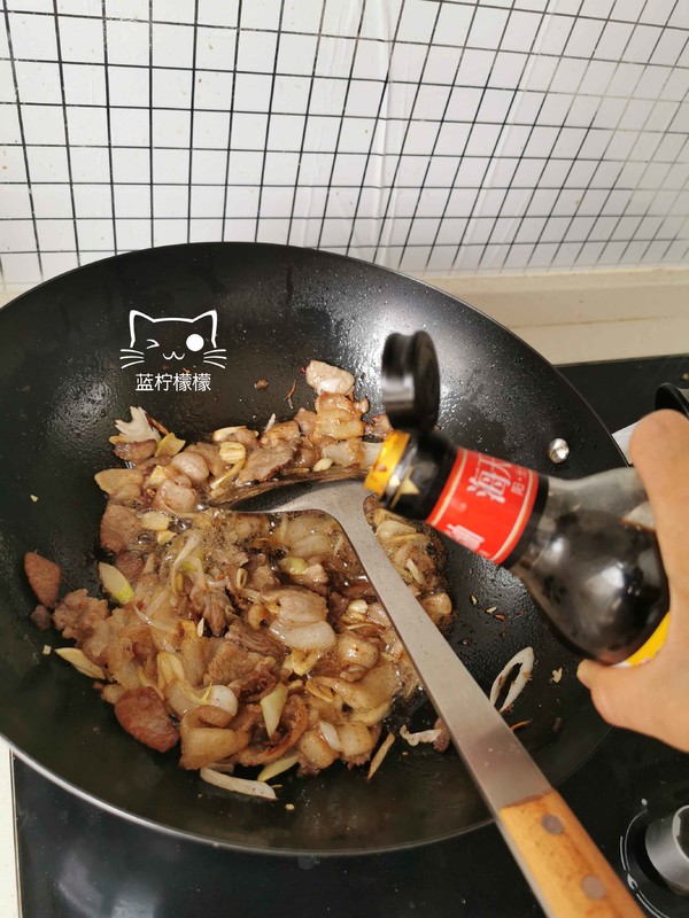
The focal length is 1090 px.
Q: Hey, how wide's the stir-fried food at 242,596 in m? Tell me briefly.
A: Close to 0.208 meters.
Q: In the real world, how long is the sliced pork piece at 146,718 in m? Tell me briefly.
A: About 0.033 meters, I think.
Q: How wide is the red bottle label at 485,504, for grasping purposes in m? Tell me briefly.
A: About 0.035 meters across.
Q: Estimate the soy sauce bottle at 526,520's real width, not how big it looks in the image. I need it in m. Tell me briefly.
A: 0.057 meters, roughly.
